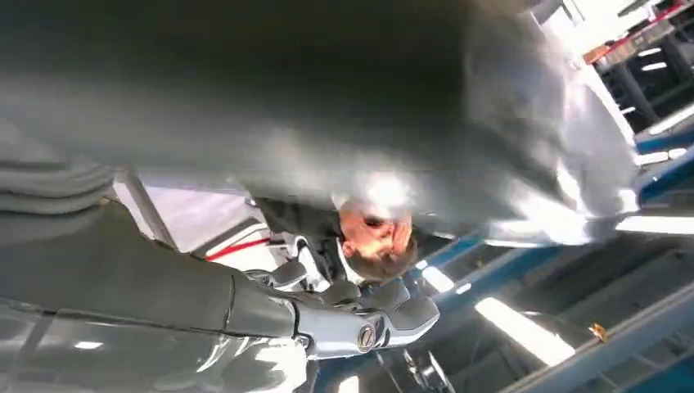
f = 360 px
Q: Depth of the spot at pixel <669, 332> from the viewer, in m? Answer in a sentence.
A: The spot at pixel <669, 332> sits 2.00 meters from the camera.
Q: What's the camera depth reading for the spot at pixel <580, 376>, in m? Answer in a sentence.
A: The z-distance from the camera to the spot at pixel <580, 376> is 2.02 meters.
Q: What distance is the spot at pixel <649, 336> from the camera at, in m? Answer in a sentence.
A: The z-distance from the camera to the spot at pixel <649, 336> is 2.01 meters.
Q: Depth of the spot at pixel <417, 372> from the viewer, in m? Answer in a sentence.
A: The camera is separated from the spot at pixel <417, 372> by 2.01 meters.
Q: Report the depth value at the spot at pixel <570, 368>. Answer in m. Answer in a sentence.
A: The z-distance from the camera to the spot at pixel <570, 368> is 2.03 meters.
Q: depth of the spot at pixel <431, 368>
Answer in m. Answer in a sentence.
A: From where the picture was taken, the spot at pixel <431, 368> is about 1.99 meters away.
